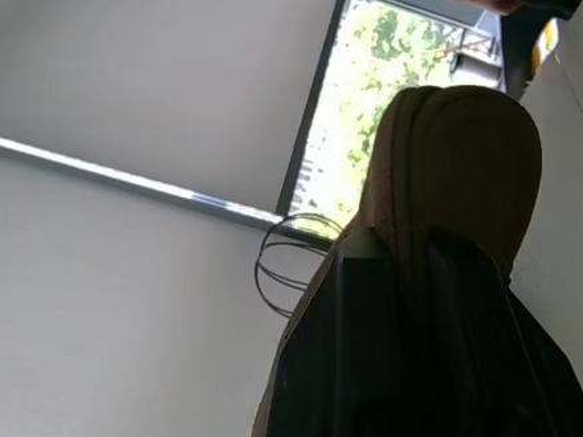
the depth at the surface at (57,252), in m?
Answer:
0.931
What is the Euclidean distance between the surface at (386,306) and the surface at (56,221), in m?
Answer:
0.988
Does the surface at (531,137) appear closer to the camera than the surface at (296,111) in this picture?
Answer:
Yes.
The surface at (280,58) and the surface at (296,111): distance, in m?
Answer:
0.149
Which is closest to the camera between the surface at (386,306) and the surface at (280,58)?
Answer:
surface at (386,306)
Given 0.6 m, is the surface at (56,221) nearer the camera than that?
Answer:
No.
